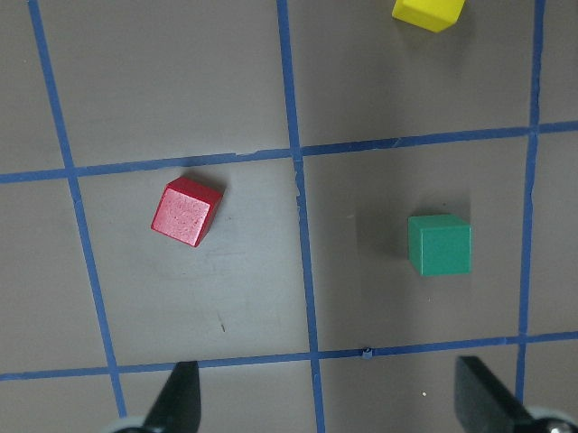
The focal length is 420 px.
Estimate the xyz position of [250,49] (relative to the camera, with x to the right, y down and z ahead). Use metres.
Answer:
(-0.042, -0.164, 0.409)

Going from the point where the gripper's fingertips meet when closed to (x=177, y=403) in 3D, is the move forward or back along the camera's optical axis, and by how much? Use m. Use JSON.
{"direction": "back", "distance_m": 0.041}

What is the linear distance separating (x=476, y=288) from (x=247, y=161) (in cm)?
29.0

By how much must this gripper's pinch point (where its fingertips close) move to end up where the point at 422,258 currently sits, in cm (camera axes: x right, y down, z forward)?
(11.5, -1.7, 24.8)

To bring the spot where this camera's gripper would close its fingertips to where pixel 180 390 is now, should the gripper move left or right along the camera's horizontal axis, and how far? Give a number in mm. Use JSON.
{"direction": "left", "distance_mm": 45}

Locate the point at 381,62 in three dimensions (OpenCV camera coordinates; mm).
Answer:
(87, -151, 410)

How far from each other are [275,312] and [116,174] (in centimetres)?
23.0

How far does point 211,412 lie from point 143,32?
436 millimetres

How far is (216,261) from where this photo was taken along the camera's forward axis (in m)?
0.465

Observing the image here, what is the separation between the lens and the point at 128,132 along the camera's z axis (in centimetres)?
43.1

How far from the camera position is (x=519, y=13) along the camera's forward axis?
1.303 feet

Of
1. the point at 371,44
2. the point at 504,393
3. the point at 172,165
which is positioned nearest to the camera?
the point at 504,393

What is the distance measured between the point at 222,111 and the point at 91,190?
0.166 m

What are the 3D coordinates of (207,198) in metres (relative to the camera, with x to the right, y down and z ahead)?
(-0.085, -0.018, 0.413)

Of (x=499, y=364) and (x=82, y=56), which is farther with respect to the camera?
(x=499, y=364)

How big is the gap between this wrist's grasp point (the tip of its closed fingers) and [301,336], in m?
0.335

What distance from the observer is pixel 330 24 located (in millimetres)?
403

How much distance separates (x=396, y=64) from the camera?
411mm

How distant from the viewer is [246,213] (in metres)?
0.451

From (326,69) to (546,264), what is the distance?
320mm

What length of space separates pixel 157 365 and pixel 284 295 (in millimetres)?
177

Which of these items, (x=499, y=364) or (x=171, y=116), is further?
(x=499, y=364)

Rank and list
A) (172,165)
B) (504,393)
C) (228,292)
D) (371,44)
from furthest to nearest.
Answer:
(228,292)
(172,165)
(371,44)
(504,393)

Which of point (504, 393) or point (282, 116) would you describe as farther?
point (282, 116)

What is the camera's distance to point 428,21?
0.372 metres

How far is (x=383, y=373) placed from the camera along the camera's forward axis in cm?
49.5

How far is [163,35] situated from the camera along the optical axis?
407mm
